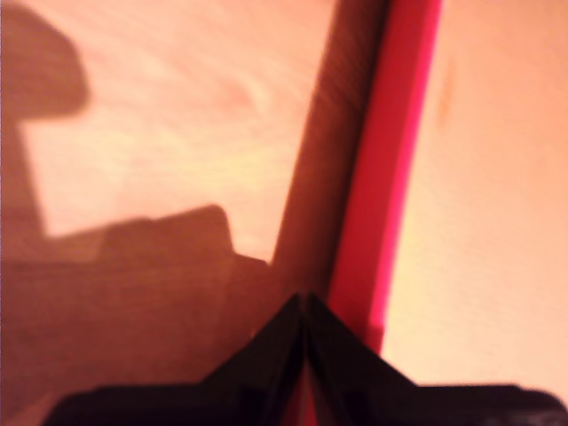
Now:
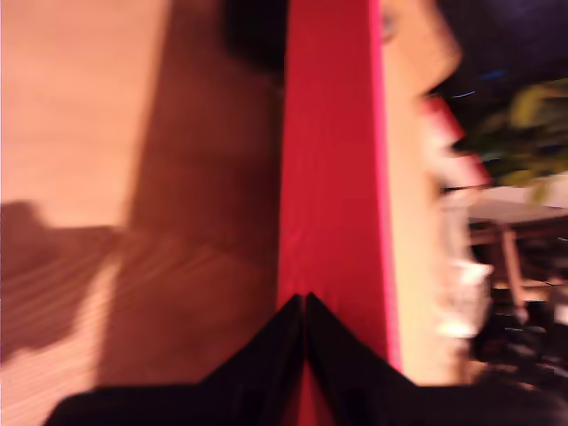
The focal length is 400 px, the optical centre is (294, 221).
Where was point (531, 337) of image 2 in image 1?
out of view
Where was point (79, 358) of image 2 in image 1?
[259, 250]
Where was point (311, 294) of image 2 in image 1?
on the gripper
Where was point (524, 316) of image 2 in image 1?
out of view
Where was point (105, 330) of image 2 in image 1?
[288, 225]
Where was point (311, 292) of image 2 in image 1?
on the gripper
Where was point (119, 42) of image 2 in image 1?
out of view
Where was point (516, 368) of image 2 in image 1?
out of view
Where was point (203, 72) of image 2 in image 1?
out of view
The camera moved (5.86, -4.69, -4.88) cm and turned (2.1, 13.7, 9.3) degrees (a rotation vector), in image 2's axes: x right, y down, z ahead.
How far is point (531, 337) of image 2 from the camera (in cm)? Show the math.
In image 1: out of view, so can't triangulate
Depth by eye: about 46.8 cm
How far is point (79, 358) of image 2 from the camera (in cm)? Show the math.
In image 1: (259, 250)
Lens distortion: small
With the camera's turn undone = (259, 250) rotated by (-2.1, -13.7, -9.3) degrees = (166, 280)
Disparity in x = 166 - 79 = 87 px
Pixels from centre = 166 - 294 = -128 px
Depth = (focal length * move right - pixels from centre * move ahead) / disparity = (400 * 5.86 - (-128) * (-4.88)) / 87 = (2344 - 624.64) / 87 = 1719.36 / 87 = 19.8 cm
